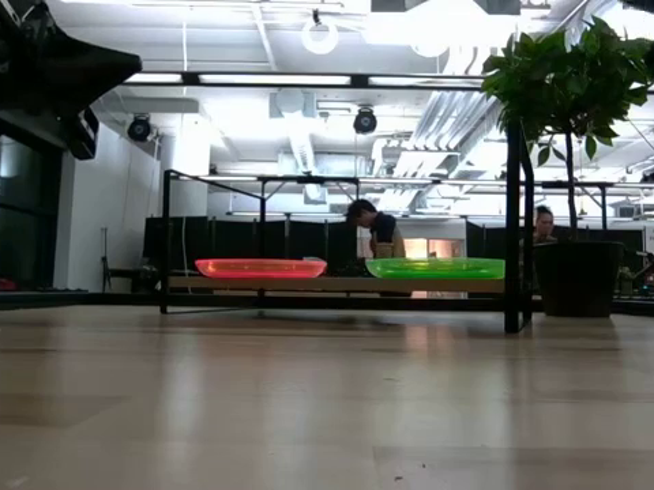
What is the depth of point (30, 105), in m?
0.388
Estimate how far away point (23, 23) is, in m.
0.368
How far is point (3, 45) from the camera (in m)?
0.364
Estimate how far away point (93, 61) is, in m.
0.379
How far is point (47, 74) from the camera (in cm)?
36.3
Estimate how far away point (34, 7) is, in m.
0.405
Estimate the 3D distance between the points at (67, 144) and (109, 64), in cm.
10.1
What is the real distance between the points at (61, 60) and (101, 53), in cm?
3.2
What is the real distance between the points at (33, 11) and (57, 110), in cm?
9.2
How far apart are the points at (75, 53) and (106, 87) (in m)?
0.034
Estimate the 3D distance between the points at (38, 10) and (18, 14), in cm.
2.5
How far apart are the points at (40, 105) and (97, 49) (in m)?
0.075
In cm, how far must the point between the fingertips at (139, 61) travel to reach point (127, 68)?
1.3
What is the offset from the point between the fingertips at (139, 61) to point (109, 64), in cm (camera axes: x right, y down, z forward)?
-1.8, 0.9, -1.7
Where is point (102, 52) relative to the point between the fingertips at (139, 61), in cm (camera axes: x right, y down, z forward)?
-2.6, -0.3, -1.3
